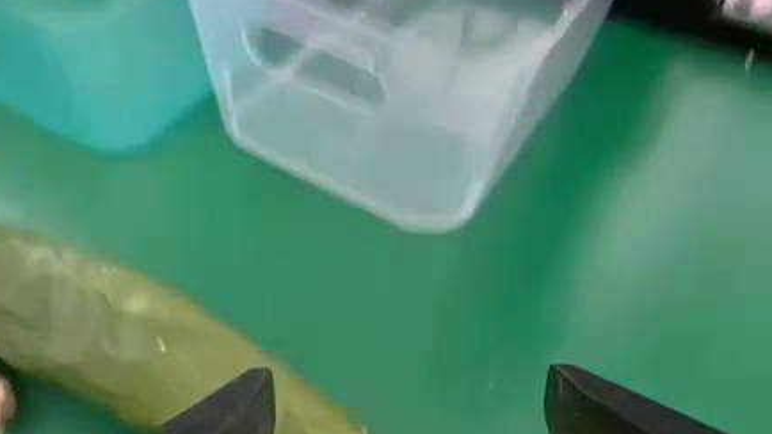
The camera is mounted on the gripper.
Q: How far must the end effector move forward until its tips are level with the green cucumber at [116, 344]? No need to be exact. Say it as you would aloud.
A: two inches
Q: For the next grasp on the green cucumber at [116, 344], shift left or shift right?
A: left
